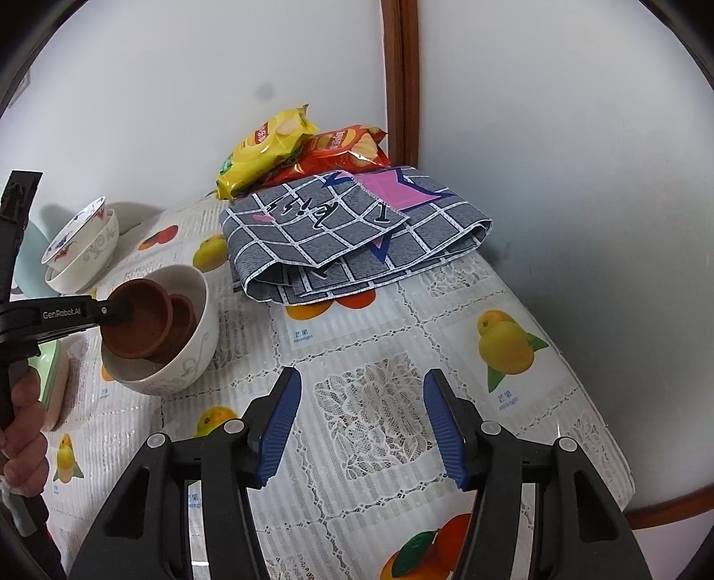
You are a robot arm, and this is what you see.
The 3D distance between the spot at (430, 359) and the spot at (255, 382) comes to 139mm.
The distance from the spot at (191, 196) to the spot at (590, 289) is 676mm.
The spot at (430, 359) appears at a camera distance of 204mm.
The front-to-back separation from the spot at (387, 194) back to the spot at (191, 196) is 143mm.
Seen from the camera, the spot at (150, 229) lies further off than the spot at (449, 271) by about 117mm.
